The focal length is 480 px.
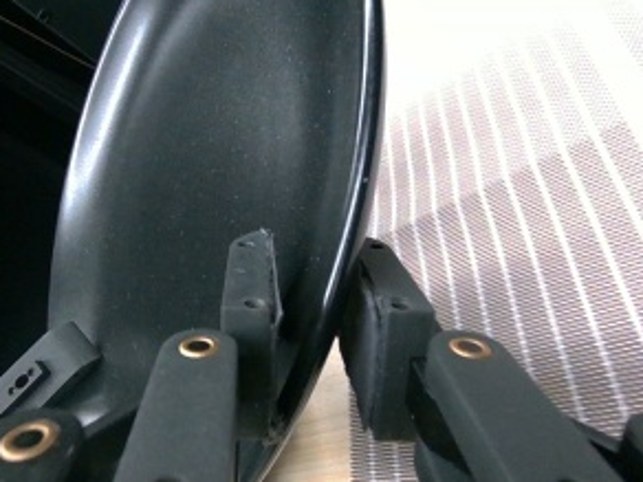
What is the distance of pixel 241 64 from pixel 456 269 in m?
0.14

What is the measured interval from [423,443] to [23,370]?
0.17 metres

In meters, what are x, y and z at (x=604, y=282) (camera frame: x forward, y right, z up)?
(0.194, 0.106, -0.016)

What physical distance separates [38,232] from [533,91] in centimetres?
151.4

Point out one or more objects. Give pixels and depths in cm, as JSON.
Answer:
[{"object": "plate", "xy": [227, 117], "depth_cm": 17.8}]

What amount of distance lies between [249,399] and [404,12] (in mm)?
359

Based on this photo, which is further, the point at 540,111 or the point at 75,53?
the point at 75,53

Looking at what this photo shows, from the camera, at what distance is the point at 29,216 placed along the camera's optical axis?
4.544ft

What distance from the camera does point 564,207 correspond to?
218 mm

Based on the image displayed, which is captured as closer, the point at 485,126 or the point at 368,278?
the point at 368,278

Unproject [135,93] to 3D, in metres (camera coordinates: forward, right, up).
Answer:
(0.226, -0.092, 0.073)

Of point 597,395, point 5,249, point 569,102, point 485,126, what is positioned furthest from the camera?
point 5,249

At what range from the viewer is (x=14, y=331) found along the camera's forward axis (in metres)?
1.28

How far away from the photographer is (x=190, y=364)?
0.07m

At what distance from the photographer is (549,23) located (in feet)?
0.88

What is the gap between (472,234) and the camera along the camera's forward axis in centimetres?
24.4

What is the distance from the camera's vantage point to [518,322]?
8.23 inches

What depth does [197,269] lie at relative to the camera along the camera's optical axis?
173 millimetres
